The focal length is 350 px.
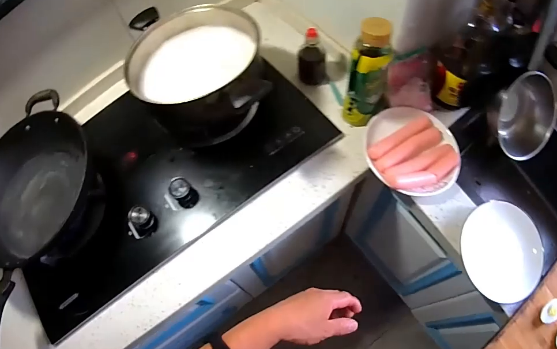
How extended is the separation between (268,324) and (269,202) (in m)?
0.296

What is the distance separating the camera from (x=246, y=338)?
382 mm

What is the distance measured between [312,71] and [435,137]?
294 mm

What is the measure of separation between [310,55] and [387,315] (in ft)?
3.081

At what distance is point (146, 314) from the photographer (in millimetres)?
581

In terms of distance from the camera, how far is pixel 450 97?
2.267 ft

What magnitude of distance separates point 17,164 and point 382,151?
777 millimetres

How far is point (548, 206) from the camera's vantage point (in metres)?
0.819

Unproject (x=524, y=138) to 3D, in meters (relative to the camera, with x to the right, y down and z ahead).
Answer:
(0.537, -0.094, 0.633)

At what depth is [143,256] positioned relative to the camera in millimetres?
637

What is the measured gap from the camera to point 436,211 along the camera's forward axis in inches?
25.05

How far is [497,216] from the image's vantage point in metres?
0.584

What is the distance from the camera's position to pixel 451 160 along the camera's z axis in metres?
0.655

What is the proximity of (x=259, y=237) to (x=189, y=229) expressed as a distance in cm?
13.6

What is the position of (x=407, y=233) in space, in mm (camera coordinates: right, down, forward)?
(326, 143, 838)

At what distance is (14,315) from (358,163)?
81.5cm

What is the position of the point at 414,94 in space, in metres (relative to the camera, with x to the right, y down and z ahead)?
(0.284, -0.173, 0.693)

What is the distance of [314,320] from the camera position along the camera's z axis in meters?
0.409
